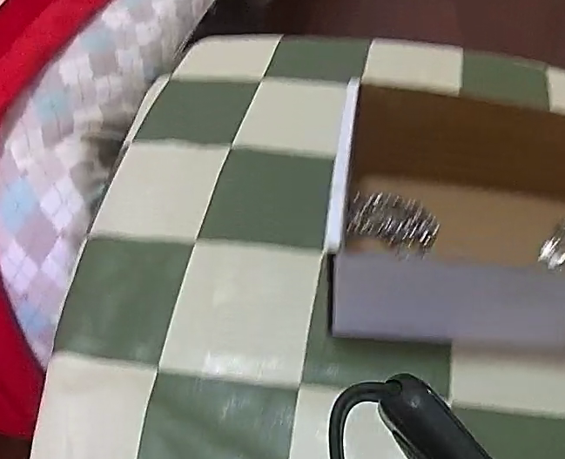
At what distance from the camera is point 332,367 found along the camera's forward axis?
0.853 ft

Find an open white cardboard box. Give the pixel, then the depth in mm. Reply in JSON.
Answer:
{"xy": [504, 305], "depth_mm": 229}

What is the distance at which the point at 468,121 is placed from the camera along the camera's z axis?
29.4 centimetres

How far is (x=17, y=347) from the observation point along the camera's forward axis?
1.273ft

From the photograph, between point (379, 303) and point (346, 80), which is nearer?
point (379, 303)

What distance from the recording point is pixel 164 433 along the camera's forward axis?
24.5 cm

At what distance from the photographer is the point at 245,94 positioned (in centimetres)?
40.1

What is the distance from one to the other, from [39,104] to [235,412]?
0.289 metres

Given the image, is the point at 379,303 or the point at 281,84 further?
the point at 281,84

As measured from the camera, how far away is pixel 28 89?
1.251 feet

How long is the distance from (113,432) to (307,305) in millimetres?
121

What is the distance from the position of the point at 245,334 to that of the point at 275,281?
1.40 inches

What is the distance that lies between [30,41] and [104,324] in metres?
0.277

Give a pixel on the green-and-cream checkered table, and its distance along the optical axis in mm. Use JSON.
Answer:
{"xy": [208, 431], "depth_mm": 244}

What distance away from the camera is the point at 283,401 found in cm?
25.0

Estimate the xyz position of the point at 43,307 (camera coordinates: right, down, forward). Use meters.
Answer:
(-0.181, 0.045, 0.371)

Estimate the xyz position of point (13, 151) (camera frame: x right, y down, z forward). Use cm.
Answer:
(-19.6, -6.8, 35.2)

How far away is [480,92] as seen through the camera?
1.291 feet

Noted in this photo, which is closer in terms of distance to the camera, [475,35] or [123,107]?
[123,107]
